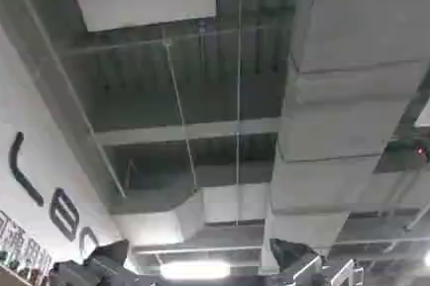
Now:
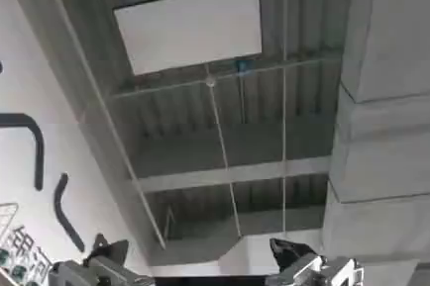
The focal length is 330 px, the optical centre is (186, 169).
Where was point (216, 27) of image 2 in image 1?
out of view
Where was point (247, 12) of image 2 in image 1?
out of view
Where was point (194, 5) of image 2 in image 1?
out of view
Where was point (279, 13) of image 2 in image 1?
out of view
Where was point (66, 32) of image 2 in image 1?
out of view
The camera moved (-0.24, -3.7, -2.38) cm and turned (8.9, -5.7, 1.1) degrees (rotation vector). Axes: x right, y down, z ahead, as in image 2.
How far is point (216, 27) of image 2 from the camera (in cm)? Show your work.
Match in image 1: out of view, so can't triangulate
Depth by eye ≈ 148.4 cm
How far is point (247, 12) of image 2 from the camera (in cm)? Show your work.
Match in image 1: out of view, so can't triangulate
Depth by eye ≈ 143.0 cm
